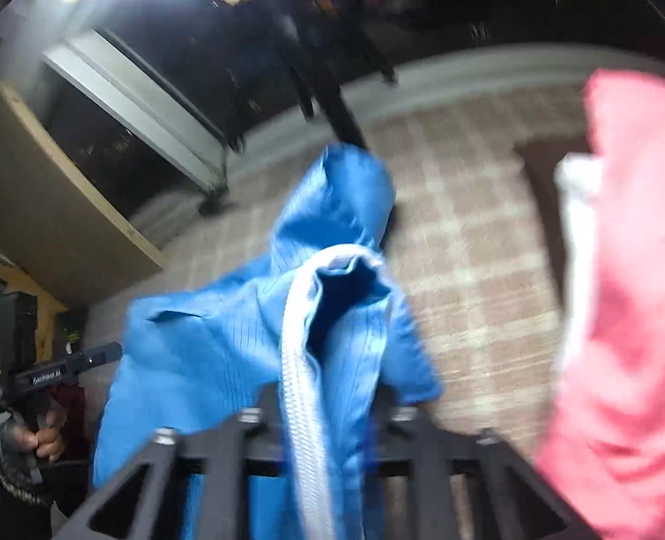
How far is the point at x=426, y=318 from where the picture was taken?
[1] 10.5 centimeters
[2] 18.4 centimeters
[2] 18.4 centimeters
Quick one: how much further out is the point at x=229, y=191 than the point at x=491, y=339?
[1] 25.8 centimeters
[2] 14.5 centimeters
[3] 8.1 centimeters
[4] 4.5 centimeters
[1] 25.8 centimeters
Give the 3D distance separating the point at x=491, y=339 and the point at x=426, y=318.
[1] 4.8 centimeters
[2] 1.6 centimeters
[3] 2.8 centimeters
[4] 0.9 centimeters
[1] 4.8 centimeters
